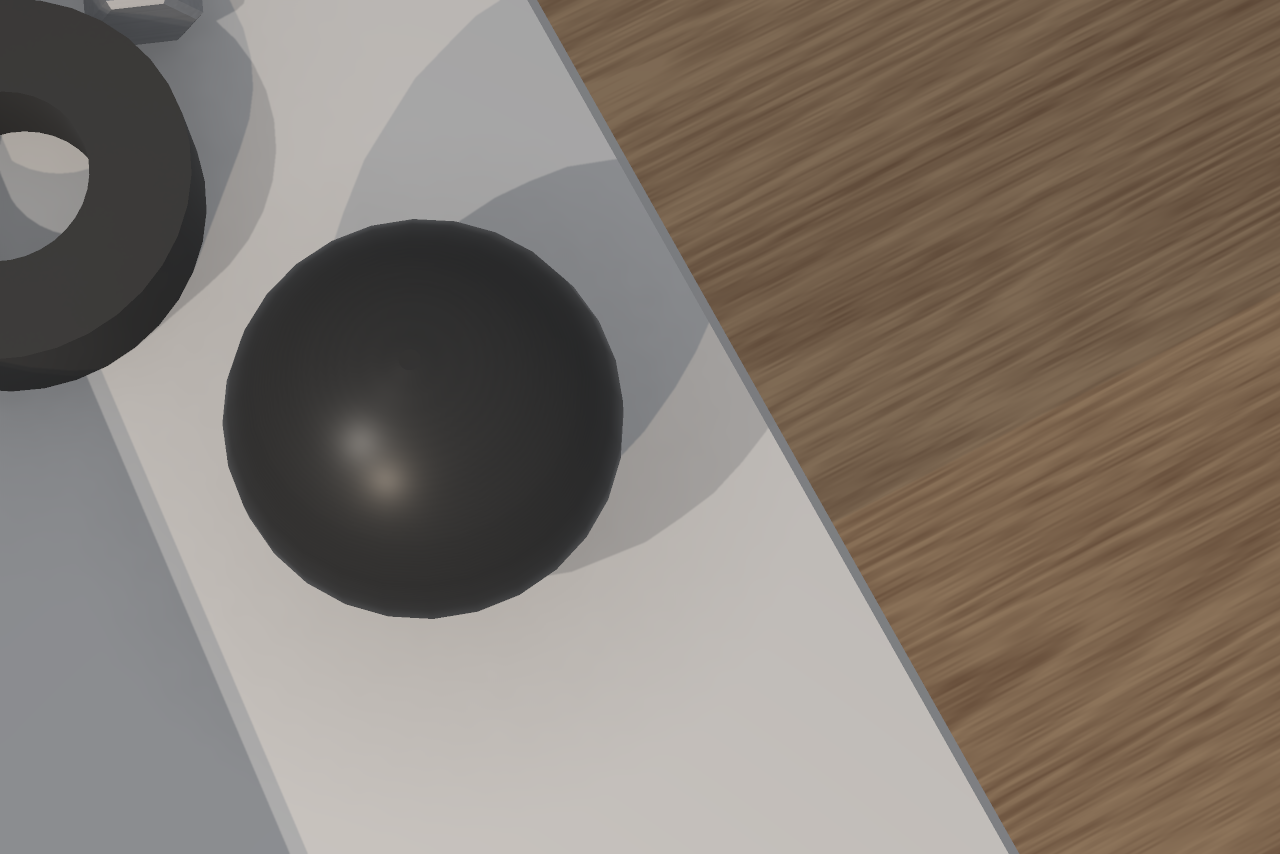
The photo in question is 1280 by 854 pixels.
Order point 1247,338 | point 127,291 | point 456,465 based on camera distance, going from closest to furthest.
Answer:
point 456,465 < point 127,291 < point 1247,338

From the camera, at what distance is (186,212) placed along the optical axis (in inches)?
20.48

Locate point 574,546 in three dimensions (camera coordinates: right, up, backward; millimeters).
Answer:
(-11, -20, -489)

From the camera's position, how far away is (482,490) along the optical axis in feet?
1.523

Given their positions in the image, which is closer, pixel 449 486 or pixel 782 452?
pixel 449 486

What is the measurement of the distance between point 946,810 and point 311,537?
12.2 cm

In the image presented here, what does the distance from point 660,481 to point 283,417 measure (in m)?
0.084

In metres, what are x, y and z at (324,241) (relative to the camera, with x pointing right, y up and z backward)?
(-0.057, 0.034, -0.538)

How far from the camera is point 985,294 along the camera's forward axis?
1.502 m

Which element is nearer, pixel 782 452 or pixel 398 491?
pixel 398 491

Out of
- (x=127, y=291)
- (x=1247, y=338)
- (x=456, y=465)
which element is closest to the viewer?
(x=456, y=465)

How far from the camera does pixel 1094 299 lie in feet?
4.924

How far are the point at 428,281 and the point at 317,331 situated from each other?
19 mm

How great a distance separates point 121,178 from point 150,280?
0.065 ft

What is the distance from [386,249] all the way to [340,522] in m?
0.045

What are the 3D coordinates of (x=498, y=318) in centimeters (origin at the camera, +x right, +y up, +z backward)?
(-2.2, 1.7, -46.8)

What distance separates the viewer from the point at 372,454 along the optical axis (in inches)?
18.16

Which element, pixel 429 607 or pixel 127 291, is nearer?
pixel 429 607

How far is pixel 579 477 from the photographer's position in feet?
1.561

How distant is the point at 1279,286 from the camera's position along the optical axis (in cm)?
150.3

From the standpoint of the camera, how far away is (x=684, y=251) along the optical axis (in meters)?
1.508

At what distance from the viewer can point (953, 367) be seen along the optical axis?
1.491m
